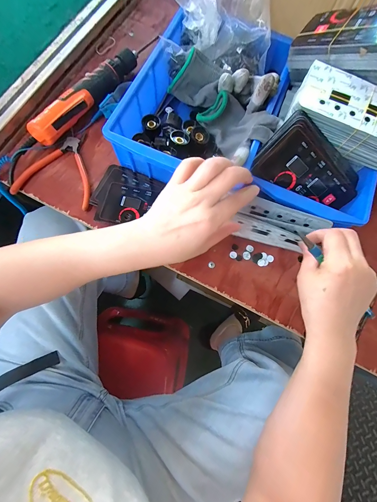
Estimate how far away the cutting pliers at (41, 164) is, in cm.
38.4
